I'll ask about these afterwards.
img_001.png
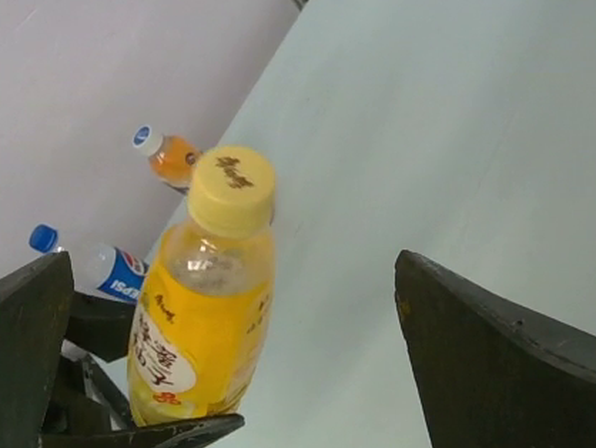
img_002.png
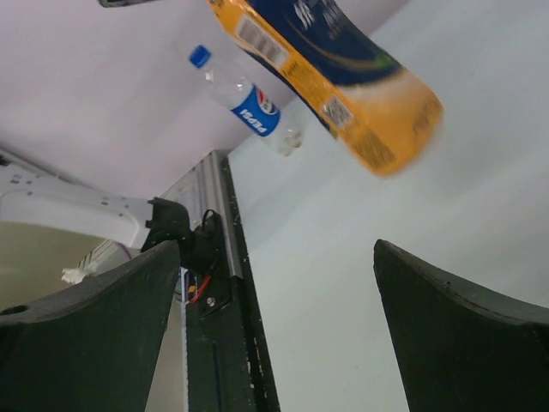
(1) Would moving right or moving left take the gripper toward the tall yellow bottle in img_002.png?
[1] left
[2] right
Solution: [2] right
